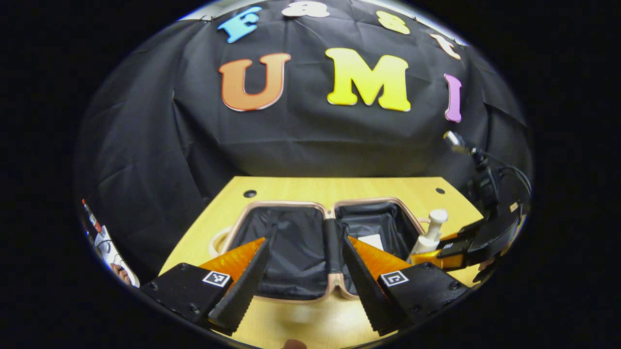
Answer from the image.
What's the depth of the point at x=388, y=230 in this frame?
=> 35.9 cm.
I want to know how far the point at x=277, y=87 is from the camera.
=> 48.2 cm.
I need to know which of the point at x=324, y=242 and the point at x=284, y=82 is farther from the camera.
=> The point at x=284, y=82.
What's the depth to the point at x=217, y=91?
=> 47.7 cm.
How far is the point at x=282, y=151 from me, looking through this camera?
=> 59.8 cm.
